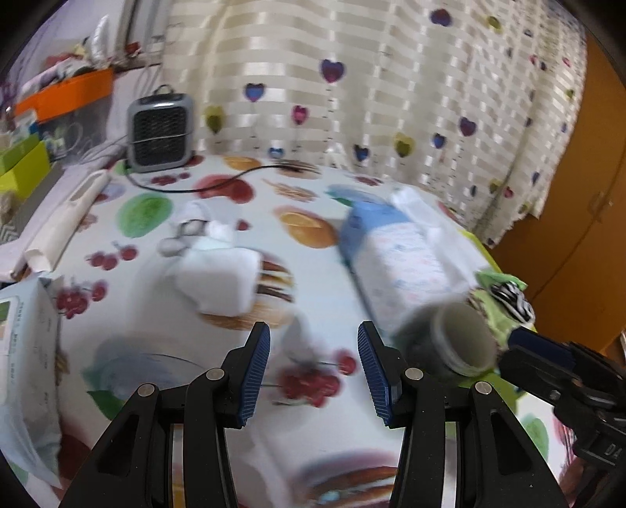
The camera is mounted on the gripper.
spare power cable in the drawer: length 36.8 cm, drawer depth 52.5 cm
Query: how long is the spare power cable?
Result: 36.8 cm
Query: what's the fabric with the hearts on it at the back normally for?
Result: covering a window
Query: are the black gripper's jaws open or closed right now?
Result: open
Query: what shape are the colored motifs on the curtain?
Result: hearts
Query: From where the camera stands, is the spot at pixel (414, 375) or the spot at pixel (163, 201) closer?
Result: spot at pixel (414, 375)
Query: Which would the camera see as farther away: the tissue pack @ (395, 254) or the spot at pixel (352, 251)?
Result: spot at pixel (352, 251)
